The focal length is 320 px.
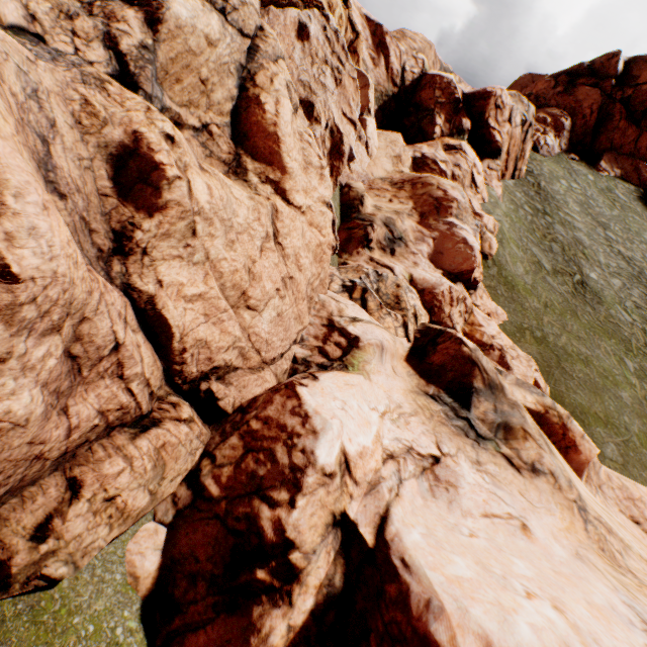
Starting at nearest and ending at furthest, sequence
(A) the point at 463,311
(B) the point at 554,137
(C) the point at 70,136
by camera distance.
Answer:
1. (C) the point at 70,136
2. (A) the point at 463,311
3. (B) the point at 554,137

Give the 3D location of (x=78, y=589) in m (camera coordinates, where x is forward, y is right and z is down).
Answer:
(4.41, -3.35, 3.63)

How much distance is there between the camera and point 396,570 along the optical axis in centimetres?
459

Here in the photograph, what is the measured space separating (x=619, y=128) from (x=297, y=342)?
49.1 m

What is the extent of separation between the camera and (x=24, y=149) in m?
3.79

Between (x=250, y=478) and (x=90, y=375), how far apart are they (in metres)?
2.95

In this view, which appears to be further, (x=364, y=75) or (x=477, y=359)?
(x=364, y=75)

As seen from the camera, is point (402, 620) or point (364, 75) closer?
point (402, 620)

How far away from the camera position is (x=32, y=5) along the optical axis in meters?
4.66

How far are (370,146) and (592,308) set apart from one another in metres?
18.1

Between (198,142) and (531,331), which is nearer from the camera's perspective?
(198,142)

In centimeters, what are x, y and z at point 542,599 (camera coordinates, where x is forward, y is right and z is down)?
(445, 301, 381)

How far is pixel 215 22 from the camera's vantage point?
639cm

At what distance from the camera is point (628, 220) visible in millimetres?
31250

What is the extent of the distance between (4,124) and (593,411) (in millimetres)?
22181

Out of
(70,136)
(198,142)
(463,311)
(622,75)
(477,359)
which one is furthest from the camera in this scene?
(622,75)

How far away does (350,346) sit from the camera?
8.78m

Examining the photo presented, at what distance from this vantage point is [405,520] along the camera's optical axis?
564 cm

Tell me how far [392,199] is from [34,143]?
1430cm

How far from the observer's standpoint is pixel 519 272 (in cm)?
2036

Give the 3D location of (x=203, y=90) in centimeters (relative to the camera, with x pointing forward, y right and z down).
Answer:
(676, -250, -487)

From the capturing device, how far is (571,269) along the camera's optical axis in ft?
75.8

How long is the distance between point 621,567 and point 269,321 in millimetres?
9243
